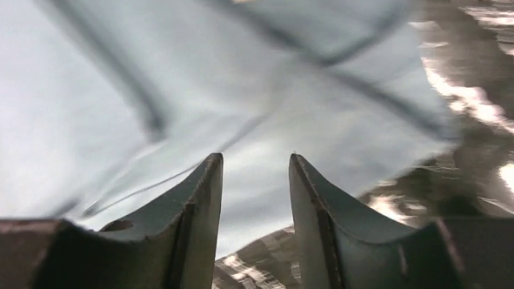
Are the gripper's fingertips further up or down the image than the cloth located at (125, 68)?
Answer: down
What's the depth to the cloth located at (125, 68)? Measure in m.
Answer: approximately 0.233 m
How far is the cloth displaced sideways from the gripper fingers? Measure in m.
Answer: 0.090 m to the left
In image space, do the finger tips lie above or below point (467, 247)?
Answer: above
